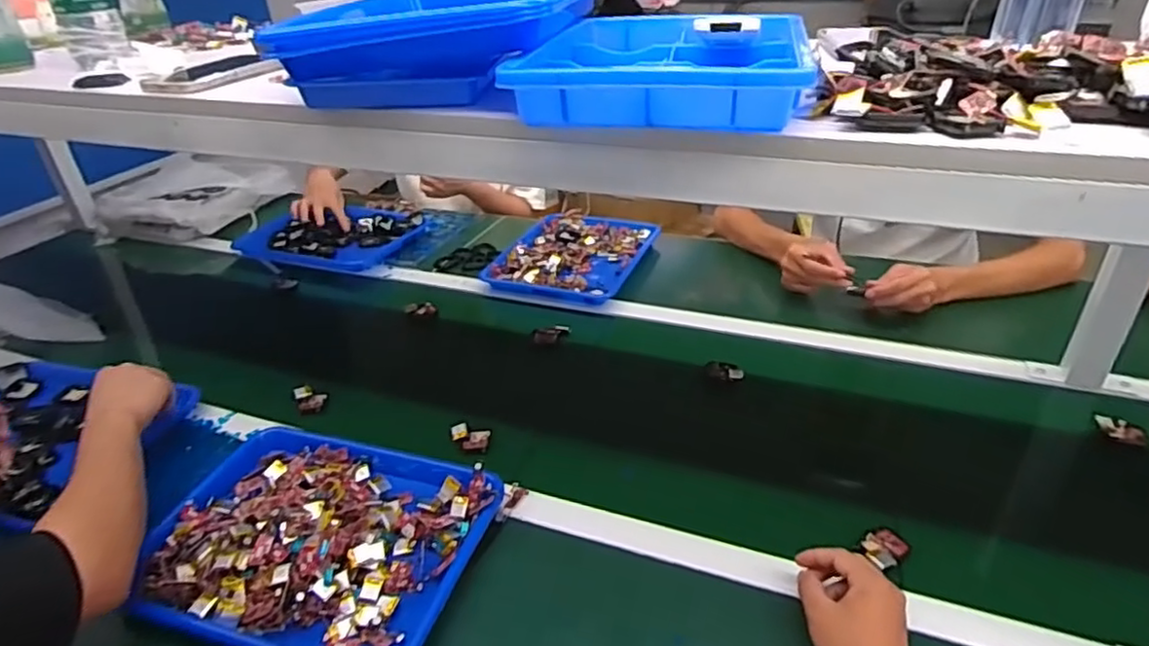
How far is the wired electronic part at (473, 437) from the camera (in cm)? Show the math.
Endpoints: (450, 436), (491, 436)
Real size ≈ 5.2 cm
Size in pixels = 491 - 450 = 41 px
Focal length ≈ 660 px
Distance = focal length × real size / size in pixels = 660 × 5.2 / 41 = 83.7 cm
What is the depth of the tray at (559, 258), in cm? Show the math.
Endpoints: (479, 276), (659, 227)
Real size ≈ 33.6 cm
Size in pixels = √((659 - 479)² + (276 - 227)²) = 187 px
Distance = focal length × real size / size in pixels = 660 × 33.6 / 187 = 118.6 cm
